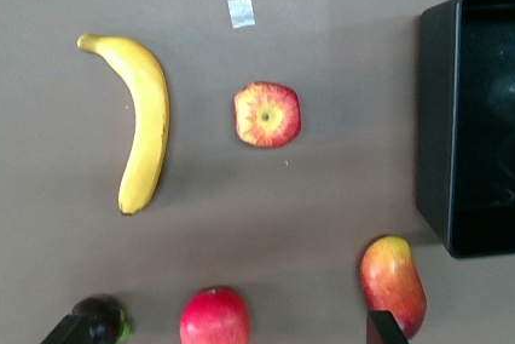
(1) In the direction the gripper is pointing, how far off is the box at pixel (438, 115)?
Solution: Projected onto the approach axis, the distance from the fingertips to the box at pixel (438, 115) comes to 29 cm.
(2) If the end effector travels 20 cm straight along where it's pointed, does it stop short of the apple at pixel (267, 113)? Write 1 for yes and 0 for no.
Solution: 1
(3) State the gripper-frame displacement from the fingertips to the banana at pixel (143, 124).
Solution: Your fingertips get to the banana at pixel (143, 124) if you move the hand 11 cm to the left, 6 cm up and 31 cm forward.
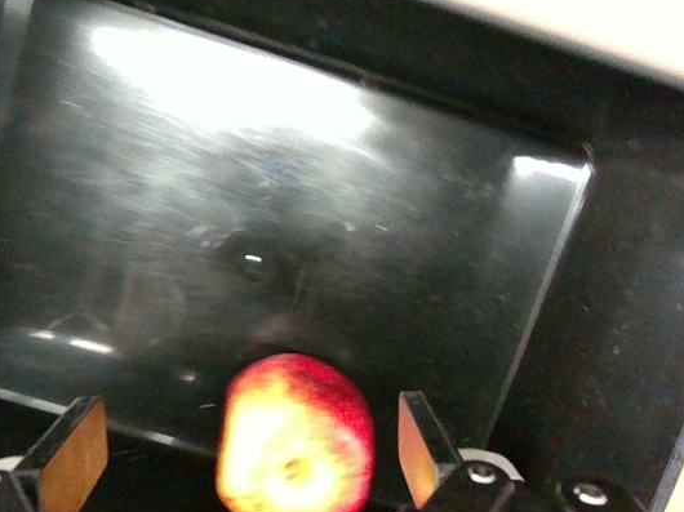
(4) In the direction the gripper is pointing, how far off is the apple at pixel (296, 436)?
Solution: Projected onto the approach axis, the distance from the fingertips to the apple at pixel (296, 436) comes to 4 cm.
